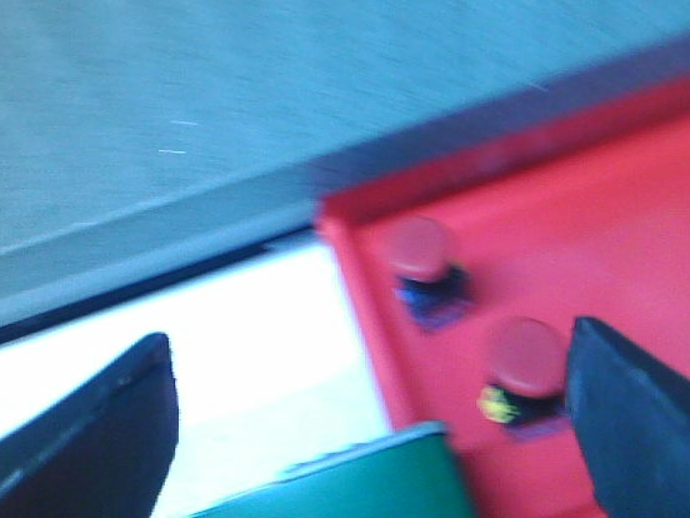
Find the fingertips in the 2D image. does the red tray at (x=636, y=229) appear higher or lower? In the 2D image, the red tray at (x=636, y=229) appears higher than the fingertips.
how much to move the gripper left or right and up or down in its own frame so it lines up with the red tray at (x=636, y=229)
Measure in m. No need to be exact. It's 0.17 meters right and 0.09 meters down in the gripper's frame.
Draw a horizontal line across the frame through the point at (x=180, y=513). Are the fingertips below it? No.
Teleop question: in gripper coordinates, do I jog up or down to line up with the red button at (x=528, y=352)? Go down.
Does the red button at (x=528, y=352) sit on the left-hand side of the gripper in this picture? No
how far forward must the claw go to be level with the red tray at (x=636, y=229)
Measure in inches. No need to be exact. About 11 inches along the axis.
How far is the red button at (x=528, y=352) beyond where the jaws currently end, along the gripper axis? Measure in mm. I'd say 149 millimeters.
